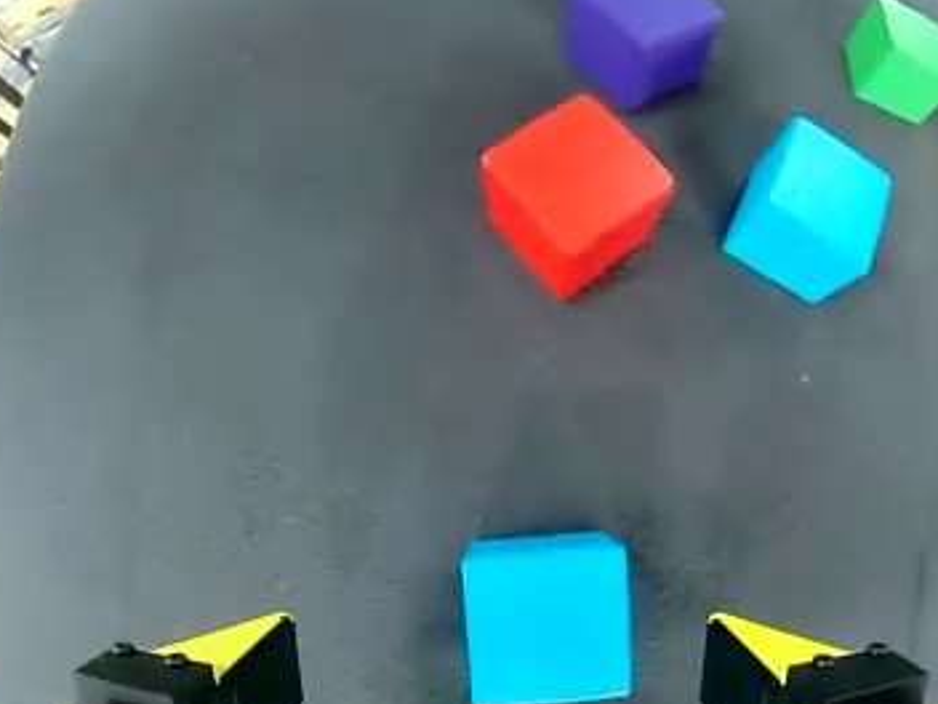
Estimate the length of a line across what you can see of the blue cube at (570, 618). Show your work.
Real span: about 3.0 cm
Edge pixels: (465, 625), (630, 615)
Span in the image = sqrt((630 - 465)^2 + (625 - 615)^2) = 165 px
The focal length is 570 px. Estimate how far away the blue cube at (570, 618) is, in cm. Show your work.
Distance = focal length * real span / span in the image = 570 * 3.0 / 165 = 10.4 cm
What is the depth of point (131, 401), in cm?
13.1
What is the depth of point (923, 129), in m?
0.141
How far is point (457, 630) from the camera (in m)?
0.127
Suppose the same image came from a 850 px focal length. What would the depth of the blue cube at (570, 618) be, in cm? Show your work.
Distance = focal length * real span / span in the image = 850 * 3.0 / 165 = 15.5 cm
